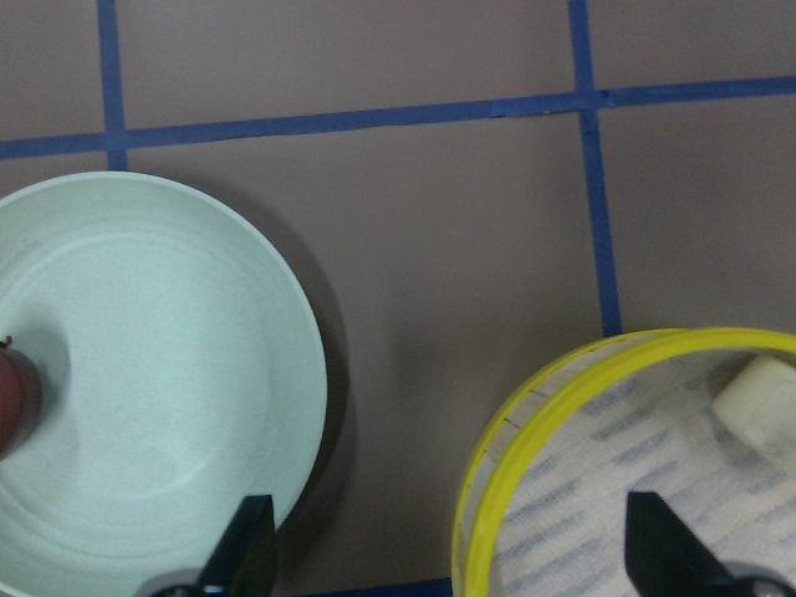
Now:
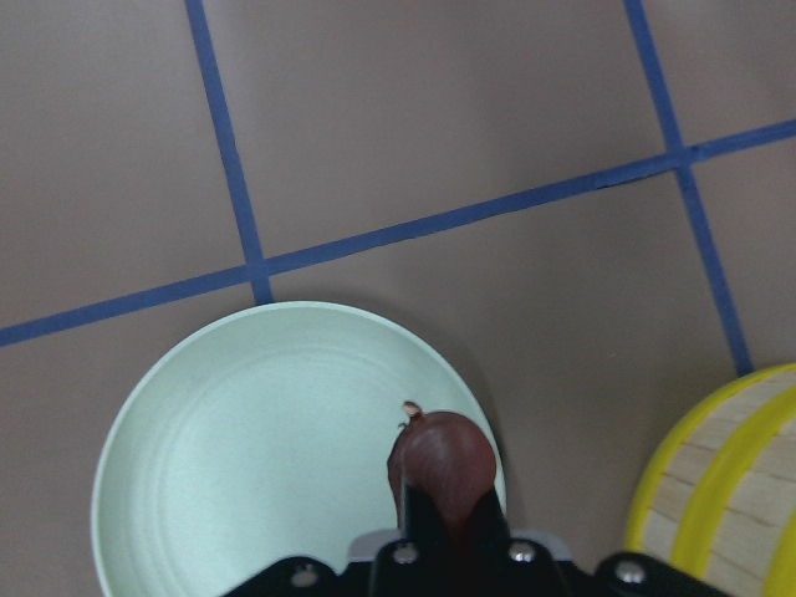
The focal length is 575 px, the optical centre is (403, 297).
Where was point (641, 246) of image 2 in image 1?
[528, 186]
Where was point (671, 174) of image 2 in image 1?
[574, 116]
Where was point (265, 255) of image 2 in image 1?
[127, 126]
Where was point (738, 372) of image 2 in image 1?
[604, 332]
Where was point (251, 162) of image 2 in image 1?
[130, 24]
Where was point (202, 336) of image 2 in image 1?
[32, 194]
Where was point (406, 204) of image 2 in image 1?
[288, 98]
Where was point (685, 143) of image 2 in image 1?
[597, 86]
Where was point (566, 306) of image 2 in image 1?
[438, 234]
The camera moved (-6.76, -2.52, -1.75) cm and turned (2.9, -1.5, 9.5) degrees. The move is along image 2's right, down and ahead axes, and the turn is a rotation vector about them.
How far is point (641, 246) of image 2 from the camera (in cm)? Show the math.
Match in image 1: (528, 186)
Lens distortion: small
Corrected for the turn = (528, 186) rotated by (-2.9, 1.5, -9.5) degrees = (525, 195)
Shift in x = 525 - 641 = -116 px
Pixels from centre = 525 - 403 = 122 px
Depth = (focal length * move right - pixels from centre * move ahead) / shift = (575 * (-6.76) - 122 * (-1.75)) / (-116) = (-3887 - (-213.5)) / (-116) = -3673.5 / (-116) = 31.7 cm
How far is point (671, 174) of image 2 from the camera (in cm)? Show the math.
Match in image 1: (574, 116)
Lens distortion: small
Corrected for the turn = (574, 116) rotated by (-2.9, 1.5, -9.5) degrees = (558, 120)
Shift in x = 558 - 671 = -113 px
Pixels from centre = 558 - 403 = 155 px
Depth = (focal length * move right - pixels from centre * move ahead) / shift = (575 * (-6.76) - 155 * (-1.75)) / (-113) = (-3887 - (-271.25)) / (-113) = -3615.75 / (-113) = 32.0 cm
